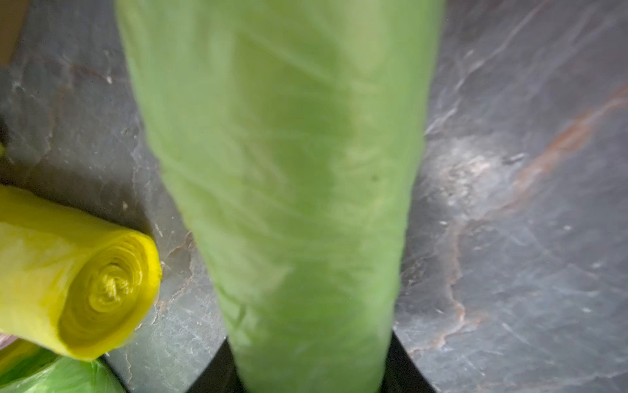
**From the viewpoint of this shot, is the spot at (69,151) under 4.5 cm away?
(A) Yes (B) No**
(B)

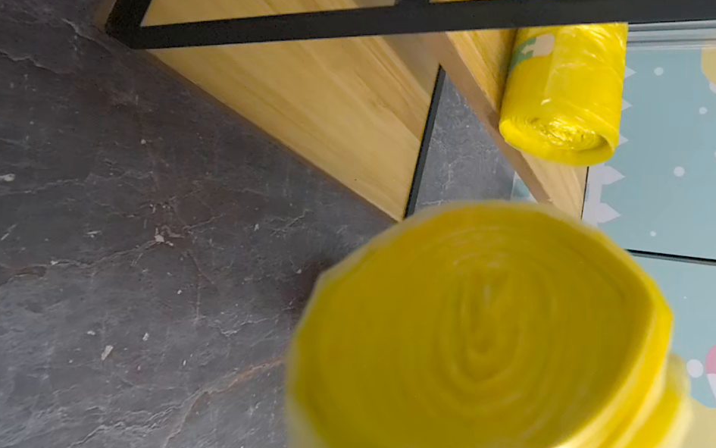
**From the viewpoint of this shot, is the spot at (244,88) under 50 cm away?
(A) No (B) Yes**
(B)

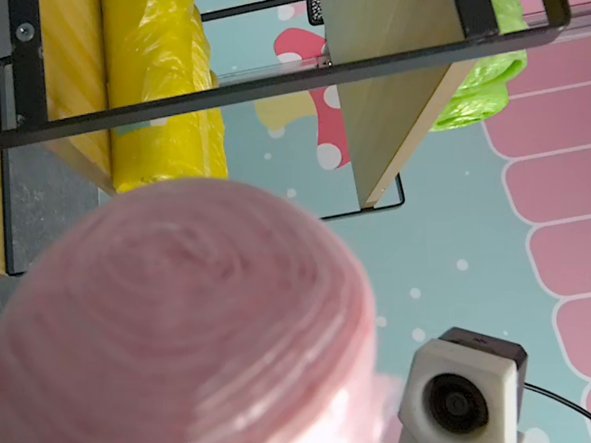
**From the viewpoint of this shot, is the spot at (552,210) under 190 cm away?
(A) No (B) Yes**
(B)

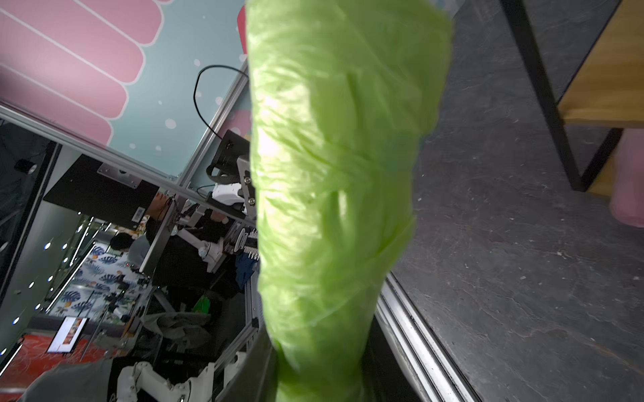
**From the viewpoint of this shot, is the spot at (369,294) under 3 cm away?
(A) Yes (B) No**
(B)

